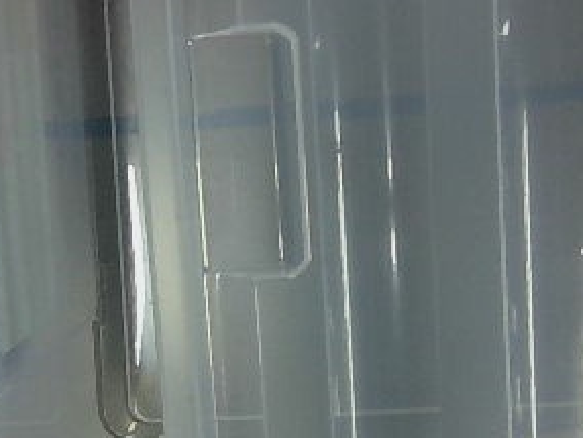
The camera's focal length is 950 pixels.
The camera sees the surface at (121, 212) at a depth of 479 millimetres.
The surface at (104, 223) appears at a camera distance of 478 millimetres.
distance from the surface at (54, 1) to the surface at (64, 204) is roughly 93 millimetres
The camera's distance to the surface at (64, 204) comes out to 435 millimetres.
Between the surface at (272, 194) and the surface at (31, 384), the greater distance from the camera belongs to the surface at (272, 194).
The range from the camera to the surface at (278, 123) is 477 millimetres.
